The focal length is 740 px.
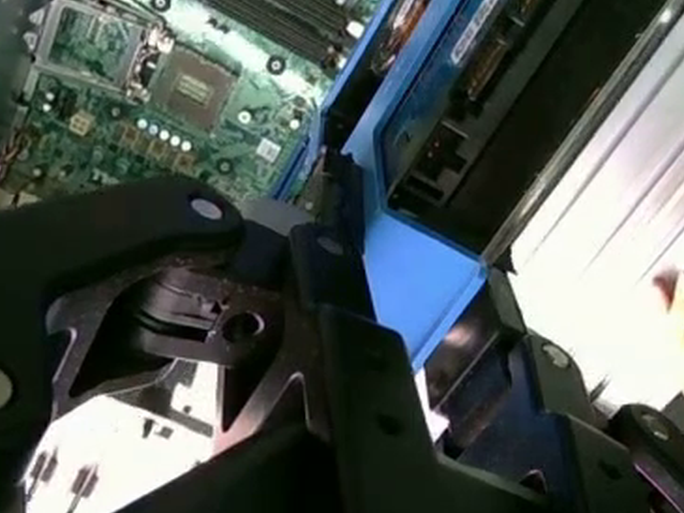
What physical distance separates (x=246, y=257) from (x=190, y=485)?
0.151ft

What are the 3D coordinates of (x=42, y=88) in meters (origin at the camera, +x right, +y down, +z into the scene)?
(-0.183, -0.102, 0.460)

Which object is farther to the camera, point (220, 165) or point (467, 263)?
point (220, 165)

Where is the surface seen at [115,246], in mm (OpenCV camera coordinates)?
(-28, -1, 92)

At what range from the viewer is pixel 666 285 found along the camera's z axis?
527 millimetres

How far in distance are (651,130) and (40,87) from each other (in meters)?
0.386

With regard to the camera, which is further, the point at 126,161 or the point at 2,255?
the point at 126,161

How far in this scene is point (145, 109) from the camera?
1.521 feet

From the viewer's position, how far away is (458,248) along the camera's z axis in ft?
0.450

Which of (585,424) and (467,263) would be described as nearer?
(585,424)

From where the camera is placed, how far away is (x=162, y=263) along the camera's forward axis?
96 mm

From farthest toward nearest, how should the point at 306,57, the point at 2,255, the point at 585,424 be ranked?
the point at 306,57 → the point at 585,424 → the point at 2,255

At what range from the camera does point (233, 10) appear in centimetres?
43.0

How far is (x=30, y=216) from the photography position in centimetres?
9.0

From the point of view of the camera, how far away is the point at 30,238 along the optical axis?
0.086 m

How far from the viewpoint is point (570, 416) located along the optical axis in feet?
0.338

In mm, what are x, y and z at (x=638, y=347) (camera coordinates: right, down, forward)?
(226, 70, 557)

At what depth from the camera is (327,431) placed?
0.080m

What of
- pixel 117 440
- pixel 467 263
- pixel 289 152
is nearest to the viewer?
pixel 467 263

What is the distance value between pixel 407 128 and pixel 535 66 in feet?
0.096

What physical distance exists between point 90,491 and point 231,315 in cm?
57.5

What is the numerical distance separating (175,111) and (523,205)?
1.182 ft
